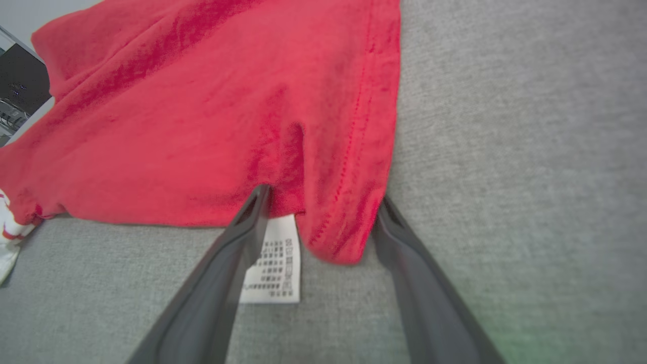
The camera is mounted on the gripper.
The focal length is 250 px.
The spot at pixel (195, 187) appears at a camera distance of 0.118 metres.
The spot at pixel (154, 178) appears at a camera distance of 0.130 metres.
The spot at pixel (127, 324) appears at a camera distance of 0.106 metres.
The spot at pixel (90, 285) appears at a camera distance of 0.122 metres.
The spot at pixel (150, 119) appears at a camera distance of 0.160 metres.
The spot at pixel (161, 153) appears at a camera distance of 0.138 metres.
